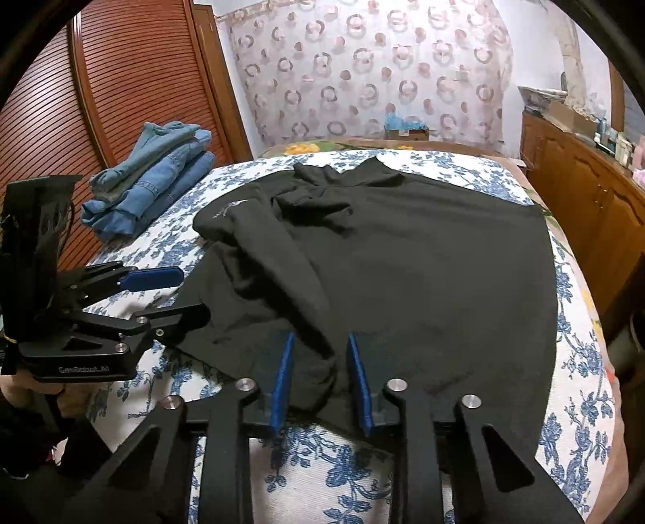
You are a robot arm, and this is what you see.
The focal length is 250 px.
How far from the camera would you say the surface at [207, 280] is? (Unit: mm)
Roughly 187 millimetres from the viewpoint.
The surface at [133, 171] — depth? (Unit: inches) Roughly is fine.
Depth: 11 inches.
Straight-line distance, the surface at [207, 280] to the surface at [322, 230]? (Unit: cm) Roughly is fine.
It comes to 11 centimetres.
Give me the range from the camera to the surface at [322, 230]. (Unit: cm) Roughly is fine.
Looks like 23 centimetres.
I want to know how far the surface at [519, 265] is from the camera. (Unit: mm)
Roughly 169 millimetres from the viewpoint.
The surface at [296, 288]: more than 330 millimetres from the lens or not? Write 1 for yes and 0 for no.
0
